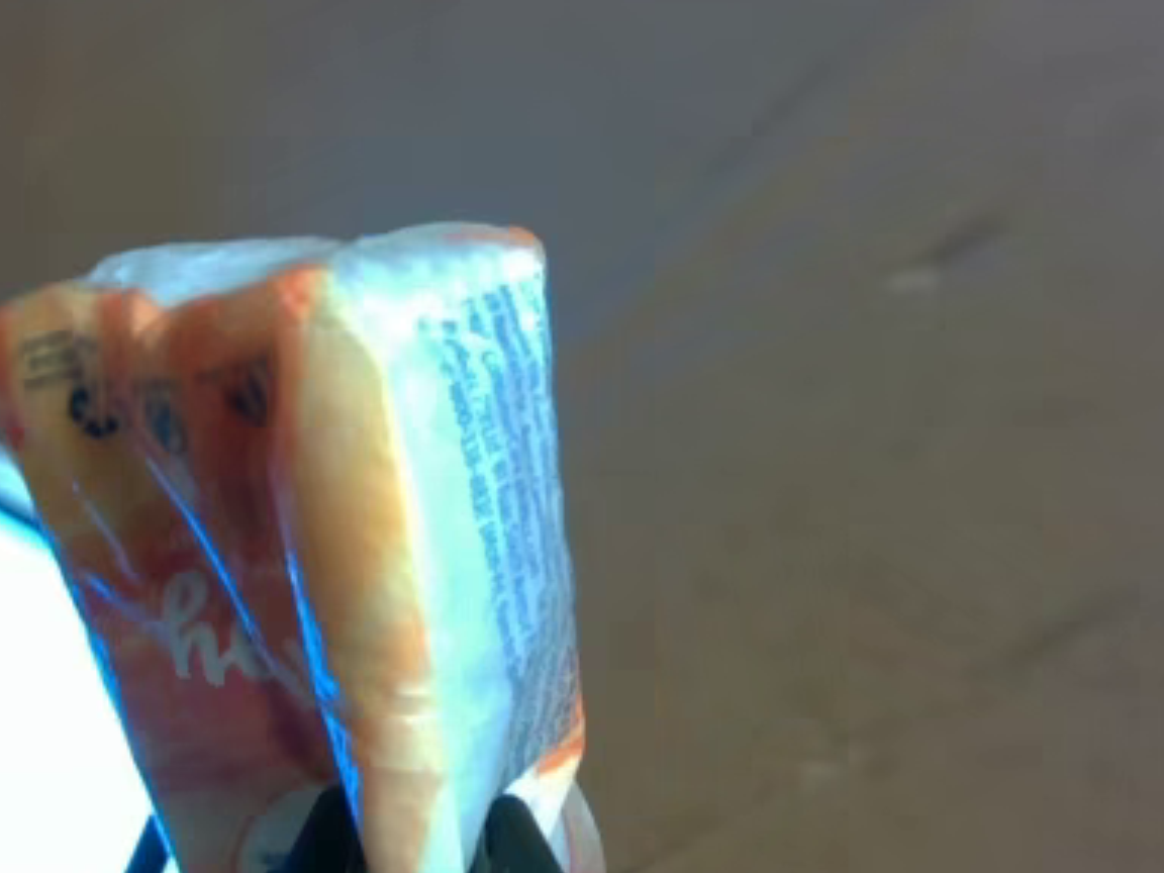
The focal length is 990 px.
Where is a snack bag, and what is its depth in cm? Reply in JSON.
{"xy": [274, 410], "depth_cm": 7.0}
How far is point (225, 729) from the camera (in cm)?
9.2
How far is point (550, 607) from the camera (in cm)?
9.2
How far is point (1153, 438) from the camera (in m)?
0.206
